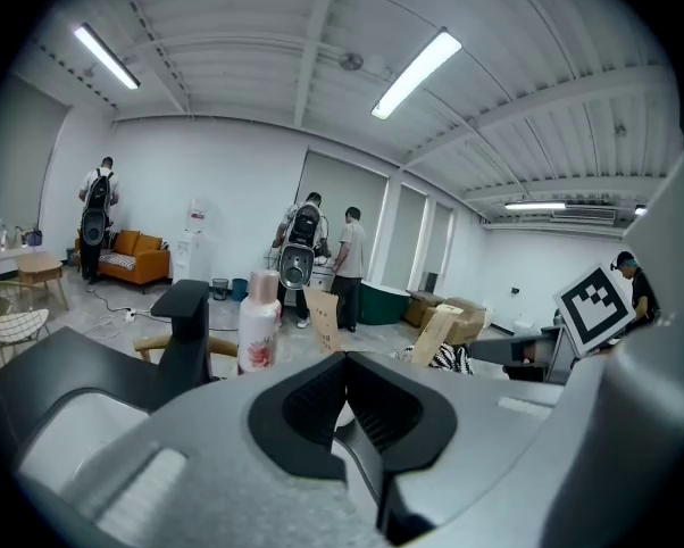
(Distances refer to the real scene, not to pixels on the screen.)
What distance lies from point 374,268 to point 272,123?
3004 mm

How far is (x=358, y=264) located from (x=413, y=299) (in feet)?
4.595

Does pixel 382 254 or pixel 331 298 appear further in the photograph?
pixel 382 254

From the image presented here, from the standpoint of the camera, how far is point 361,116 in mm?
1918

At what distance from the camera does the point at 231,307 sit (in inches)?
81.49

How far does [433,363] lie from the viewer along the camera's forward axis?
97.5 centimetres

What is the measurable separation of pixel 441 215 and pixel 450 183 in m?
0.763

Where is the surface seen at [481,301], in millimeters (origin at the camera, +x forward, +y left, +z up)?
(3874, -3767, -778)

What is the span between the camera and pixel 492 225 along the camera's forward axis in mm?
3647

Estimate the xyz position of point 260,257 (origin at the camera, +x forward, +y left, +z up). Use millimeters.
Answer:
(2519, 1261, 252)

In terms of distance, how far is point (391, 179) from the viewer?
118.17 inches

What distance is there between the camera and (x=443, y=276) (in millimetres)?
3761

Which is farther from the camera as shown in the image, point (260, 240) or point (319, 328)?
point (260, 240)

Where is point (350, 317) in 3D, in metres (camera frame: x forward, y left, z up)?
(2.265, -0.113, -0.589)

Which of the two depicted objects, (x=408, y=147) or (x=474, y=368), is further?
(x=408, y=147)

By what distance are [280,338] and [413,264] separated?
9.868 feet

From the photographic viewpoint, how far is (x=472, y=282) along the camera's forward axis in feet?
13.324

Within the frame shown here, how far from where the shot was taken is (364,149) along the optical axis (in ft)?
8.101

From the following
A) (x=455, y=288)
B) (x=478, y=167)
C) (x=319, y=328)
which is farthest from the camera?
(x=455, y=288)

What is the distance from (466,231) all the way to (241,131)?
17.109 ft

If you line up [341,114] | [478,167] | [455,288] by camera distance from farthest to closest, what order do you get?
1. [455,288]
2. [478,167]
3. [341,114]

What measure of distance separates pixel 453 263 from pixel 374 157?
3.021 m

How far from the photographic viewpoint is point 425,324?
242.7 centimetres
